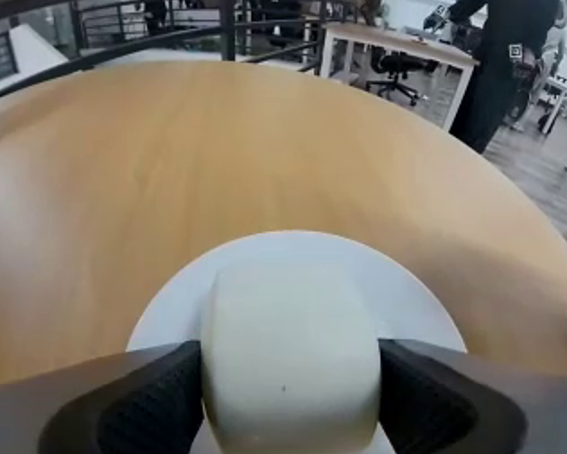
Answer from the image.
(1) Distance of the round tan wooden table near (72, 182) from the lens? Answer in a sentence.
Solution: The round tan wooden table near (72, 182) appears at a camera distance of 18.7 cm.
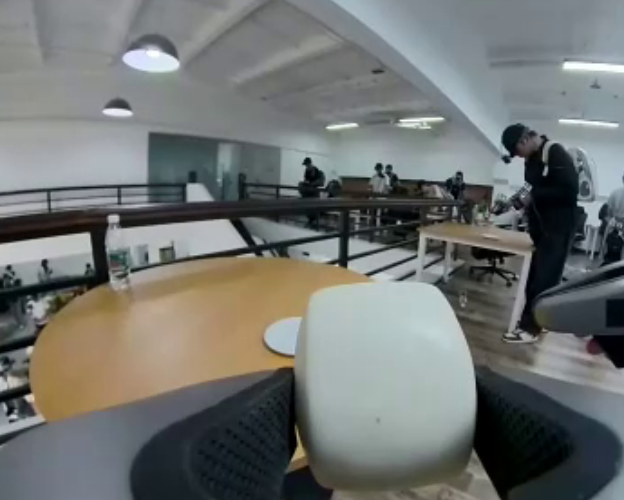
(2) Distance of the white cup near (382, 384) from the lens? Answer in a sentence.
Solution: The white cup near (382, 384) appears at a camera distance of 7.0 cm.
